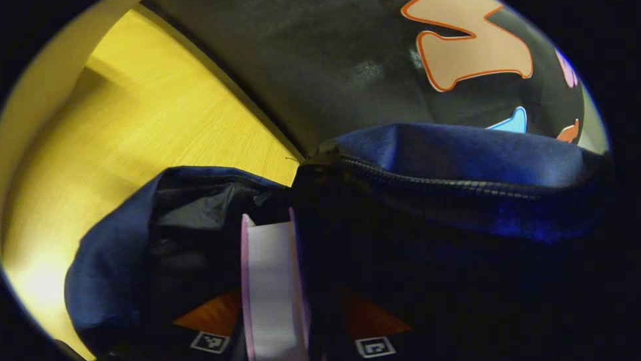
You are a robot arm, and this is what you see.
Q: Along the viewing direction, how far away is pixel (300,346), in inches? Return JSON.
A: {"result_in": 2.7}
Q: Check: pixel (261,279) nearer than 1.8 inches to camera? Return JSON.
A: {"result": false}
Q: Can you tell how far pixel (267,301) is from the camera, in inches? Return JSON.
A: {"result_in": 3.3}
Q: Which one is closer to the lens, pixel (224,53) or pixel (292,295), in this image? Return JSON.
A: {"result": "pixel (292,295)"}
